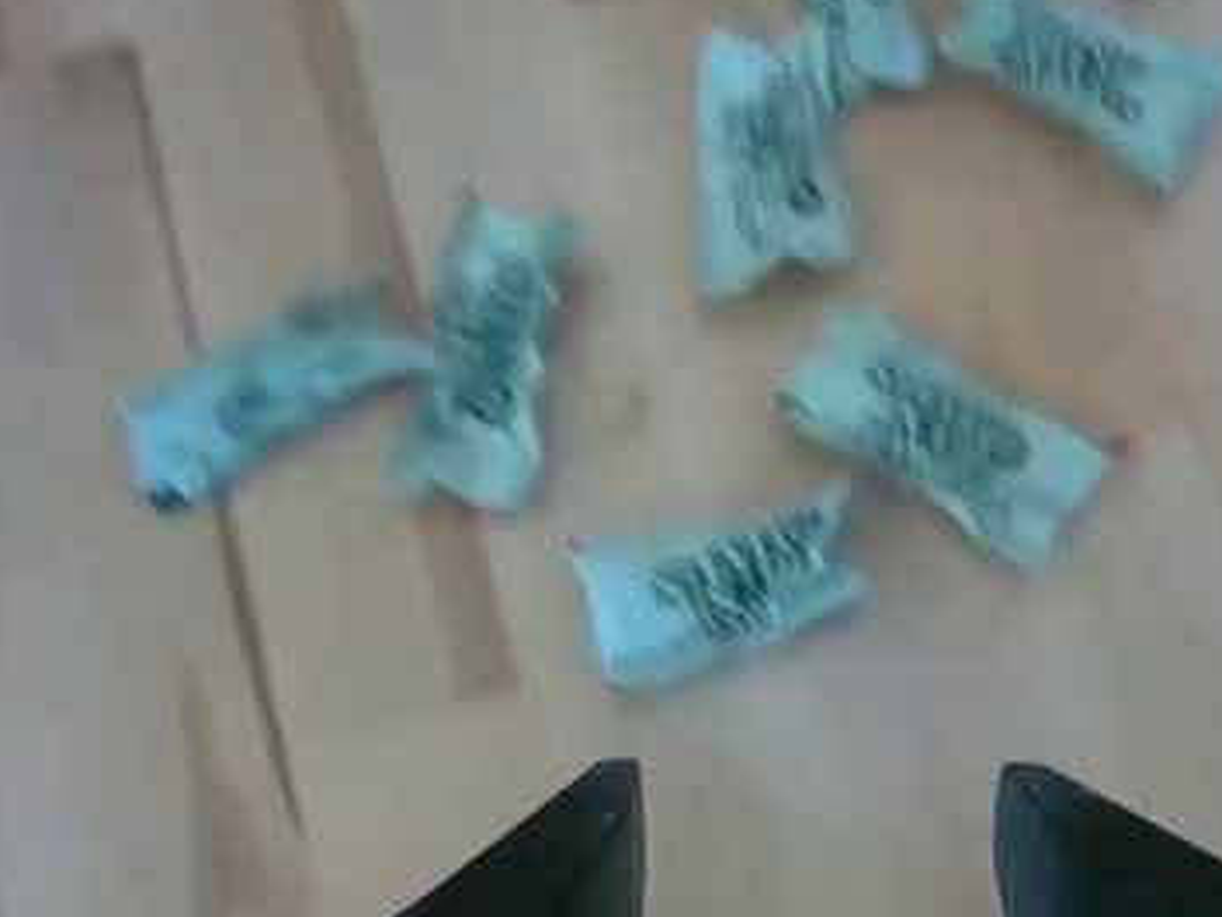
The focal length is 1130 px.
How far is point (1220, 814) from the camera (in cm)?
19.2
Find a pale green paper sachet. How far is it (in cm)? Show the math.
Position in the image: (876, 397)
Edges: (812, 353), (1071, 515)
Size in pixels = √((1071 - 812)² + (515 - 353)²) = 305 px
Real size ≈ 5.5 cm
Distance from the camera = focal length · real size / size in pixels = 1130 · 5.5 / 305 = 20.4 cm
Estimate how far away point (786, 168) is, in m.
0.212
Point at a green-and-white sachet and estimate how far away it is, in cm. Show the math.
Position in the image: (470, 449)
Edges: (459, 499), (527, 215)
Size in pixels = √((527 - 459)² + (499 - 215)²) = 292 px
Real size ≈ 5.3 cm
Distance from the camera = focal length · real size / size in pixels = 1130 · 5.3 / 292 = 20.5 cm
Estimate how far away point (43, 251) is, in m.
0.219
